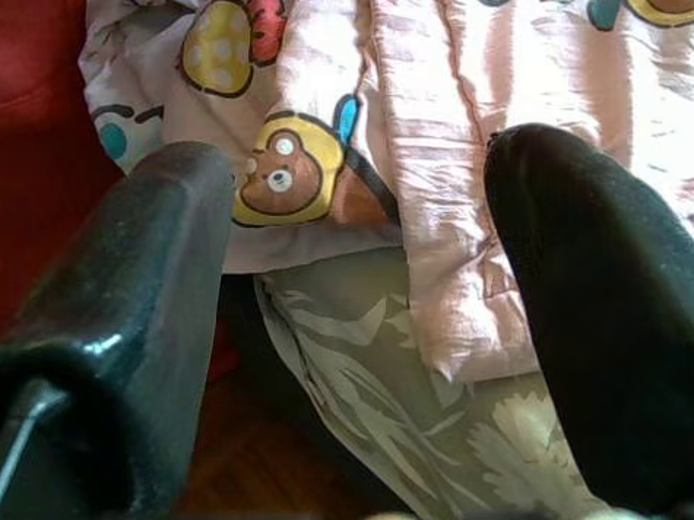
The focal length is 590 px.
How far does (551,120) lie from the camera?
1.187ft

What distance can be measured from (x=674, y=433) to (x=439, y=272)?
27.7 centimetres

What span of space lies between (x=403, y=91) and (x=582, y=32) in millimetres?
167

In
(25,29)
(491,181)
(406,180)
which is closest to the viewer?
(491,181)

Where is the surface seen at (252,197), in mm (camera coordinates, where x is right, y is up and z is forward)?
(-55, 35, 333)

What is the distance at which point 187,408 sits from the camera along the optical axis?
7.2cm

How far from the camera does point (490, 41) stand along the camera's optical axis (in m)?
0.386

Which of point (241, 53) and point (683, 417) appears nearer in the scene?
point (683, 417)

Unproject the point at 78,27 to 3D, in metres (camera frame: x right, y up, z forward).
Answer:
(-0.214, 0.185, 0.457)

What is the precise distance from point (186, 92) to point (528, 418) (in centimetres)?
30.3

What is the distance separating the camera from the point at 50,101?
466 millimetres

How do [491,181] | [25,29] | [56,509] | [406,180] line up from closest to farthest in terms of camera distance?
1. [56,509]
2. [491,181]
3. [406,180]
4. [25,29]

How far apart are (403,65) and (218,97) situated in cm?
12.4

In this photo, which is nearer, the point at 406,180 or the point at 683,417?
the point at 683,417

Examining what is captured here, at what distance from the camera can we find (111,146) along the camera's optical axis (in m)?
0.426

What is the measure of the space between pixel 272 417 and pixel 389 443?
1.301 feet

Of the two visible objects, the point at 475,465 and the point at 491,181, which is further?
the point at 475,465

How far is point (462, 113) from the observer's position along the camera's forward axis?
1.163 ft

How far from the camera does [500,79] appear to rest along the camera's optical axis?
367mm

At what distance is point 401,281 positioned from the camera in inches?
14.57

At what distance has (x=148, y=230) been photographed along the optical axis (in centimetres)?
6.3

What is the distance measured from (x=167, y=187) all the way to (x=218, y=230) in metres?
0.016

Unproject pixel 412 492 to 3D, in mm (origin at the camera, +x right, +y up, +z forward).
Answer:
(50, -181, 451)
